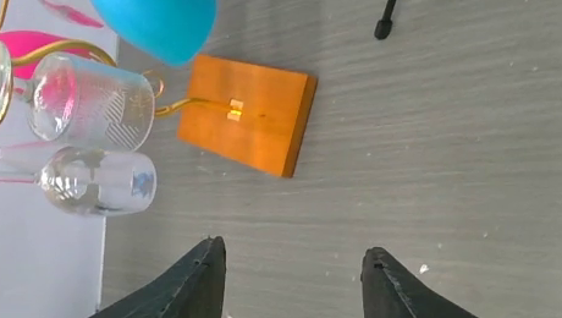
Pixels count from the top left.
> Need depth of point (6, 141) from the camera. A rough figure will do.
Around 34 inches
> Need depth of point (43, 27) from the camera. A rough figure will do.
Around 36 inches
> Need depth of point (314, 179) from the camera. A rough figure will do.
Around 24 inches
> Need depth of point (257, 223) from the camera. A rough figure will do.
Around 26 inches
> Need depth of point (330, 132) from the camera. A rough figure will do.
Around 23 inches
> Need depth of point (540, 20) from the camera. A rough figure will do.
Around 18 inches
